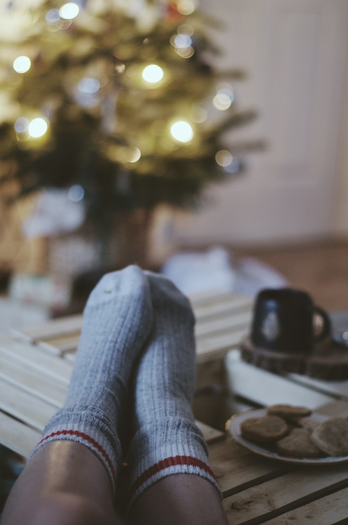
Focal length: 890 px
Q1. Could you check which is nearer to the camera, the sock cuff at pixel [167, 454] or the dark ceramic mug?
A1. sock cuff

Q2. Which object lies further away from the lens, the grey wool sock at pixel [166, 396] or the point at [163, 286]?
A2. point at [163, 286]

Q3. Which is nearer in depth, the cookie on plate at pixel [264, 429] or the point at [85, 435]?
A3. point at [85, 435]

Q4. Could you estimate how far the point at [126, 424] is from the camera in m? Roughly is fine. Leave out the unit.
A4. 1.12

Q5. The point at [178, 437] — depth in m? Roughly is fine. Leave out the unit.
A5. 1.01

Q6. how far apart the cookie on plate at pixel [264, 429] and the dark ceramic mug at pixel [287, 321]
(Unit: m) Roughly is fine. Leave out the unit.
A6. 0.23

